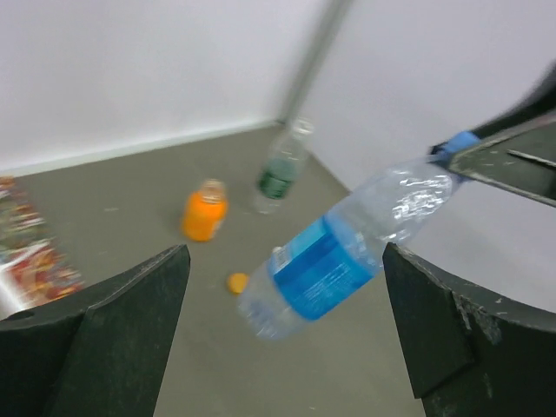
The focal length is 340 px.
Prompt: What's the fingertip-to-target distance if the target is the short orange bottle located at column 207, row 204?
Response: 42.7 centimeters

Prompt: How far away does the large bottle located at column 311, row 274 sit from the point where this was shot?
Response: 25.2 centimeters

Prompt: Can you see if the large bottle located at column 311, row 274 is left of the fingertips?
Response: nope

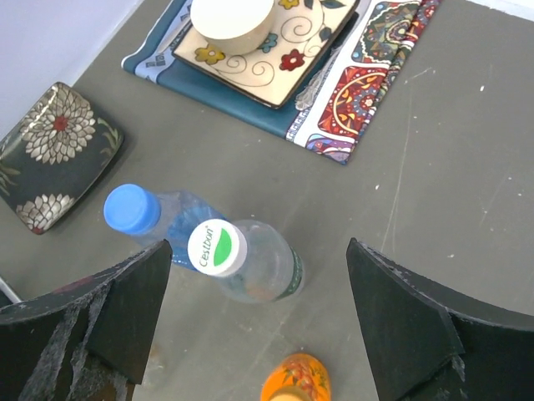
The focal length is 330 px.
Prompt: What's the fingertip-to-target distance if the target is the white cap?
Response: 4.2 centimeters

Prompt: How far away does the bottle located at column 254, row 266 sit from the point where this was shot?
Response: 21.7 centimeters

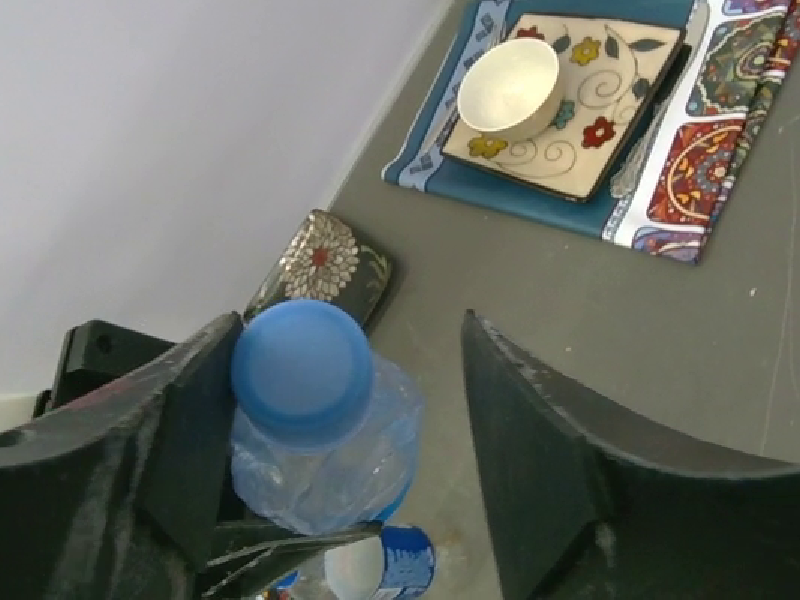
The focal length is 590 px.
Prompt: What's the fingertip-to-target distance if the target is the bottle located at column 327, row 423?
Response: 3.1 centimeters

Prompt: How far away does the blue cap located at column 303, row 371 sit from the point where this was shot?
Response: 12.6 centimeters

